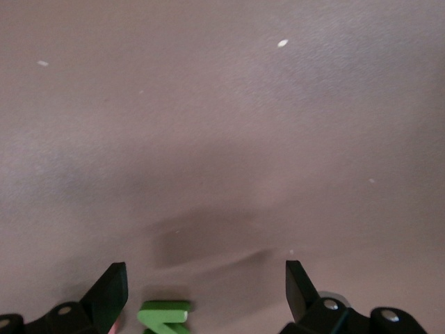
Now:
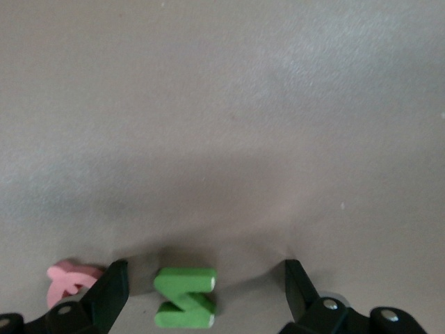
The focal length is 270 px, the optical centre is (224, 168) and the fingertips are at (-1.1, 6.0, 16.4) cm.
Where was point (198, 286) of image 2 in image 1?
[173, 318]
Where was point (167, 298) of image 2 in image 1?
[148, 327]
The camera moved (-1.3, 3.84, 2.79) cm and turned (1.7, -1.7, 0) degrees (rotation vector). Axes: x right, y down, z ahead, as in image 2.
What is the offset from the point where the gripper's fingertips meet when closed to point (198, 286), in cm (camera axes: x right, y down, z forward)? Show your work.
Match in image 1: (173, 318)
Lens distortion: small
Corrected for the turn = (173, 318) rotated by (-1.7, 1.7, 0) degrees = (180, 328)
Shift in y = 328 − 286 = 42 px
Pixels from centre = 328 − 168 = 160 px
Depth = (focal length × move down − pixels from centre × move ahead) / shift = (270 × 3.84 − 160 × 2.79) / 42 = (1036.8 − 446.4) / 42 = 590.4 / 42 = 14.1 cm
Right of the camera = (x − centre x) × depth / focal length = (198 − 224) × 14.1 / 270 = -1.4 cm
Down from the camera = (y − centre y) × depth / focal length = (286 − 168) × 14.1 / 270 = 6.2 cm
Offset = (right, down, depth) − fingertips = (-1.4, 6.2, 14.1) − (-1.1, 6.0, 16.4) = (-0.3, 0.2, -2.3) cm
Between the fingers? yes
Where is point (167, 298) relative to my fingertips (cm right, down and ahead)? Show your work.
Match in image 1: (148, 327)
Lens distortion: small
Corrected for the turn = (148, 327) rotated by (-1.7, 1.7, 0) degrees = (155, 337)
Shift in y = 337 − 298 = 39 px
Pixels from centre = 337 − 168 = 169 px
Depth = (focal length × move down − pixels from centre × move ahead) / shift = (270 × 3.84 − 169 × 2.79) / 39 = (1036.8 − 471.51) / 39 = 565.29 / 39 = 14.5 cm
Right of the camera = (x − centre x) × depth / focal length = (167 − 224) × 14.5 / 270 = -3.1 cm
Down from the camera = (y − centre y) × depth / focal length = (298 − 168) × 14.5 / 270 = 7.0 cm
Offset = (right, down, depth) − fingertips = (-3.1, 7.0, 14.5) − (-1.1, 6.0, 16.4) = (-2.0, 1.0, -1.9) cm
Between the fingers? maybe
